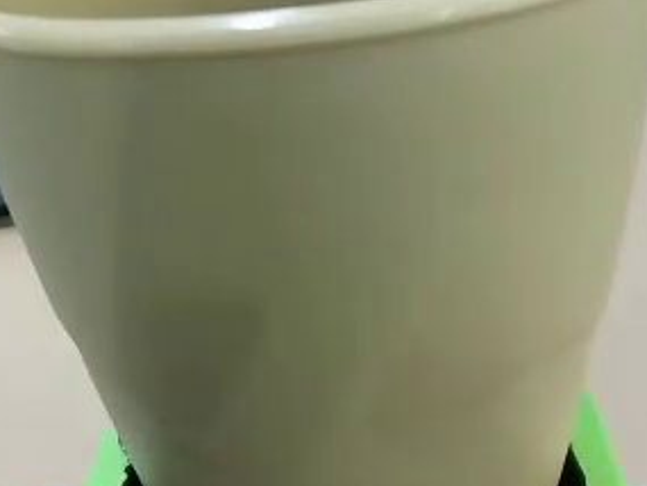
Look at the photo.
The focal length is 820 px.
Need depth of the surface at <214, 382> from the camera.
(A) 44 mm
(B) 74 mm
B
Estimate the camera's range to the surface at <155, 119>.
(A) 56 mm
(B) 38 mm
A
Compute the depth of the surface at <330, 273> in camera coordinates.
(A) 30 mm
(B) 137 mm
(C) 294 mm
(D) 64 mm
D
How far is the surface at <28, 116> from me, looking through this camera?
(A) 61 mm
(B) 94 mm
A
the depth at the surface at <475, 189>?
(A) 62 mm
(B) 37 mm
A
How far is the surface at <28, 116> located from the surface at <330, 273>?
(A) 13 mm
(B) 27 mm
(C) 3 mm
(D) 6 mm
B
How far away does the surface at <312, 264> sit from the point where this was shot?
(A) 34 mm
(B) 64 mm
B
